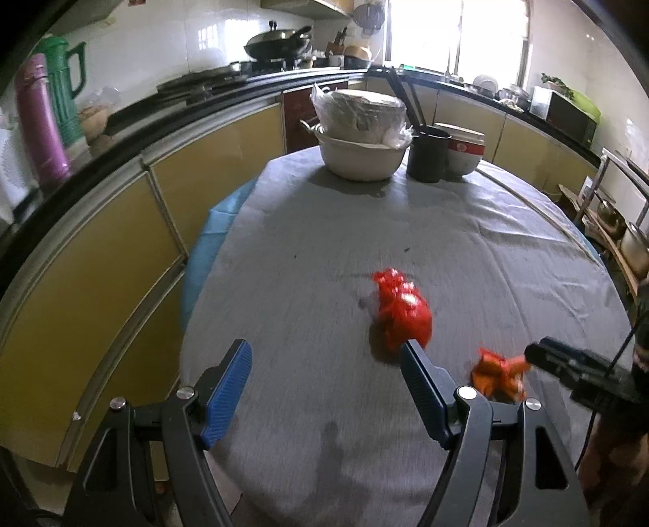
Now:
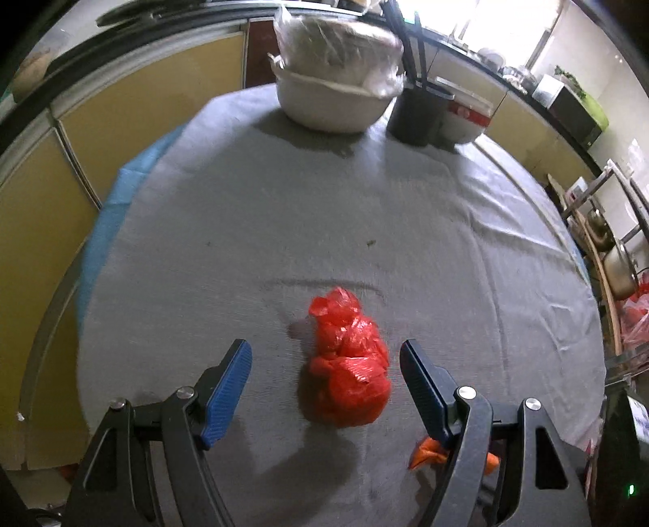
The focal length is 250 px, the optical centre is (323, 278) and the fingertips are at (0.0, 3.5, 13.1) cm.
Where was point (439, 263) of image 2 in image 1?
[457, 257]
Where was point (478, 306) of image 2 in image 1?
[492, 282]
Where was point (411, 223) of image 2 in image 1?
[433, 235]
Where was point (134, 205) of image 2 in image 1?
[229, 234]
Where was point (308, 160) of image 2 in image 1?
[353, 201]
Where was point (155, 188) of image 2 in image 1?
[245, 222]
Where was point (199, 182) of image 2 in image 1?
[277, 218]
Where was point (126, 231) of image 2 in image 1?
[225, 250]
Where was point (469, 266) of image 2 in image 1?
[481, 257]
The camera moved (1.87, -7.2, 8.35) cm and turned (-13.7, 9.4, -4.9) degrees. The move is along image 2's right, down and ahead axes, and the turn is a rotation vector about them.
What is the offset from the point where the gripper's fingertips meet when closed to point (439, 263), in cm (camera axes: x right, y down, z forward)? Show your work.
In image 1: (457, 257)
Lens distortion: large, but it has little effect on this depth
Without the rotation = (457, 257) rotated by (13.7, -9.4, 4.9) degrees = (416, 208)
Parallax in y = 208 - 263 = -55 px
Pixels from centre = 208 - 278 = -70 px
Depth = (focal length · move down - pixels from centre · move ahead) / parallax = (250 · (-7.2) - (-70) · 8.35) / (-55) = (-1800 - (-584.5)) / (-55) = -1215.5 / (-55) = 22.1 cm
Right of the camera ≈ 11.1 cm
Down from the camera ≈ -1.4 cm
Offset = (right, down, depth) - fingertips = (11.1, -1.4, 22.1) - (0.0, 3.5, 13.1) = (11.1, -4.9, 9.0) cm
Between the fingers? no
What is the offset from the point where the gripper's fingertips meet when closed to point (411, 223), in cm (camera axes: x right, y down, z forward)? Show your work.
In image 1: (433, 235)
Lens distortion: small
Without the rotation = (433, 235) rotated by (13.7, -9.4, 4.9) degrees = (398, 182)
Parallax in y = 182 - 223 = -41 px
Pixels from centre = 182 - 278 = -96 px
Depth = (focal length · move down - pixels from centre · move ahead) / parallax = (250 · (-7.2) - (-96) · 8.35) / (-41) = (-1800 - (-801.6)) / (-41) = -998.4 / (-41) = 24.4 cm
Right of the camera ≈ 9.1 cm
Down from the camera ≈ -5.7 cm
Offset = (right, down, depth) - fingertips = (9.1, -5.7, 24.4) - (0.0, 3.5, 13.1) = (9.1, -9.2, 11.3) cm
Between the fingers? no
